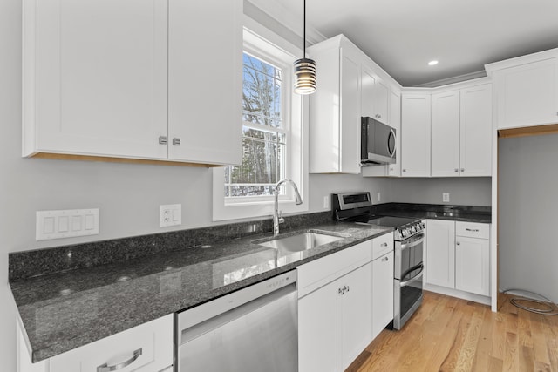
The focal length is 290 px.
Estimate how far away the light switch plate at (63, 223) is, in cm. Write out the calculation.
Endpoints: (35, 226), (99, 223)
Actual size ≈ 26.4 cm
Apparent size = √((99 - 35)² + (226 - 223)²) = 64 px
Distance = focal length · actual size / apparent size = 290 · 26.4 / 64 = 119.6 cm
